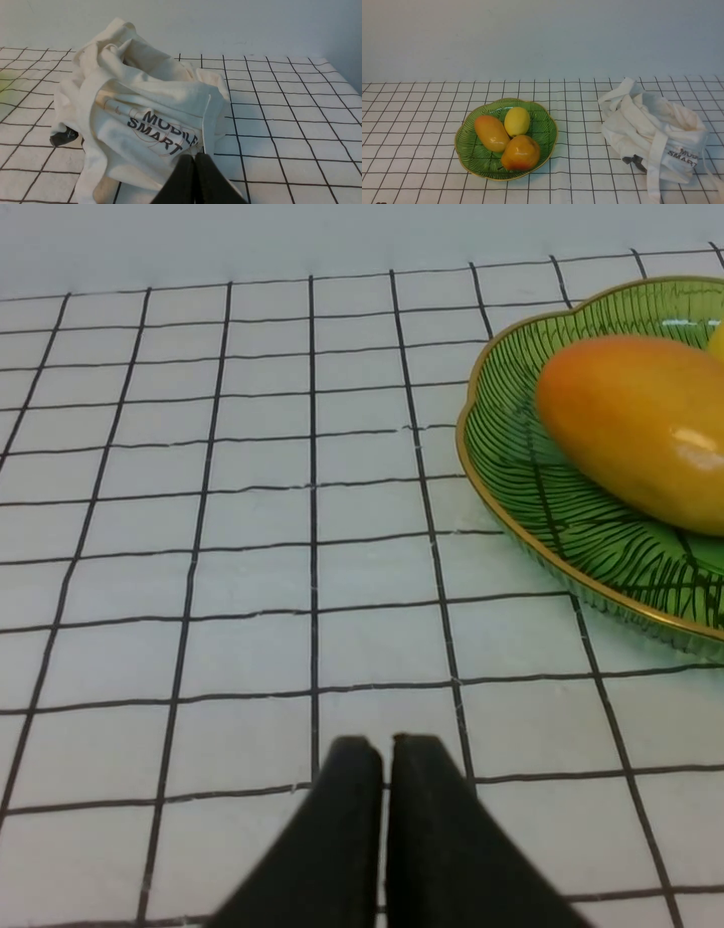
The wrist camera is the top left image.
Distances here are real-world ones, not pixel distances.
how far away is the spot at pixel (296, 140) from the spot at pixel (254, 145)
6.5cm

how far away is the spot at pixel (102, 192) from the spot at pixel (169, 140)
9.8cm

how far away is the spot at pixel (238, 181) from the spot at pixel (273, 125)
13.4cm

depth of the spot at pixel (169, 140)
Roughly 25.7cm from the viewpoint.

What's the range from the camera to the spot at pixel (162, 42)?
Estimated at 58.1cm.

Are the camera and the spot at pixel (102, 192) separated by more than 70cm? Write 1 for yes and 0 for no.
0

